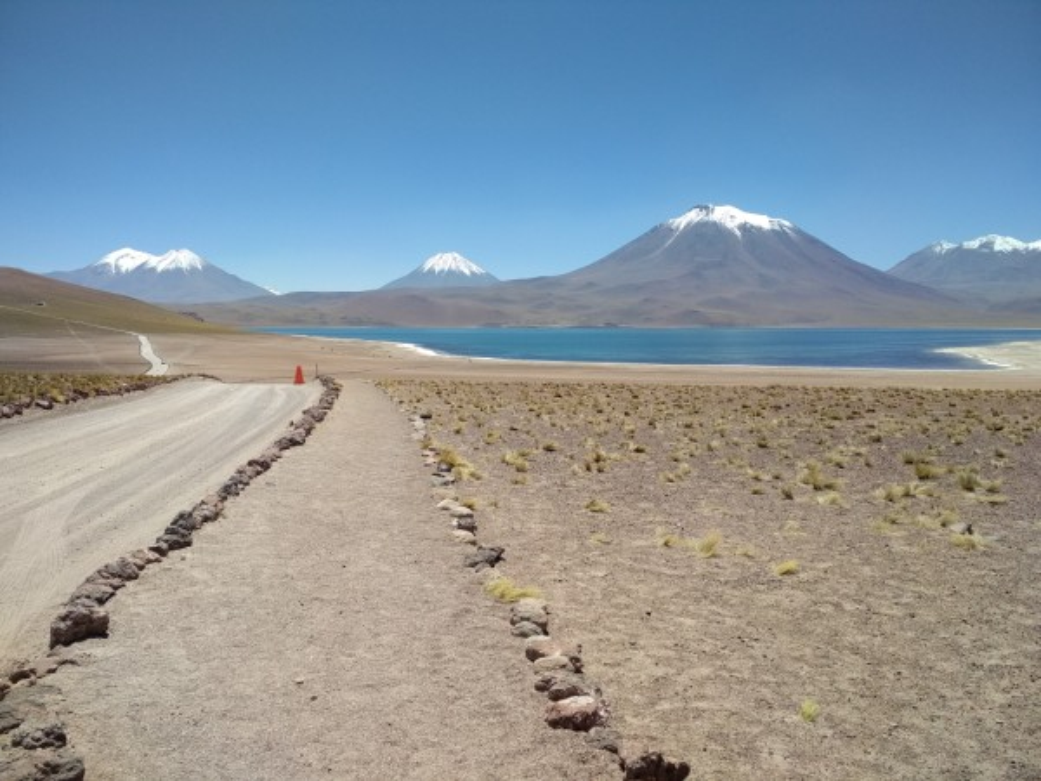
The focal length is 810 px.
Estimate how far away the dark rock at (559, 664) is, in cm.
623.4
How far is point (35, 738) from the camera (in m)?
4.887
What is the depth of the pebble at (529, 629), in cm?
702.7
